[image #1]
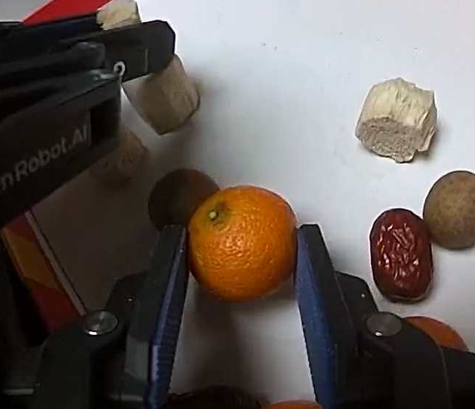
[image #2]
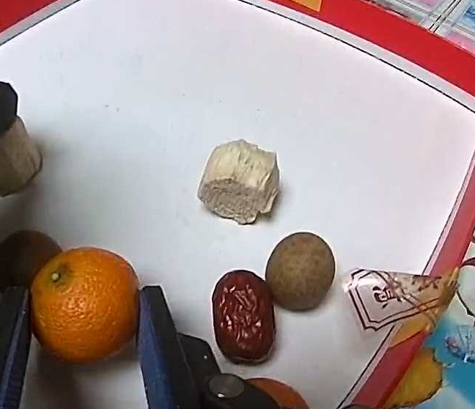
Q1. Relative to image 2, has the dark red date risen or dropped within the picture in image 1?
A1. Risen

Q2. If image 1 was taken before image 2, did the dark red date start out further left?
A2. No

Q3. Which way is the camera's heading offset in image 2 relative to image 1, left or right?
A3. Right

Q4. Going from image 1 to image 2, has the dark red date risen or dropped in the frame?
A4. Dropped

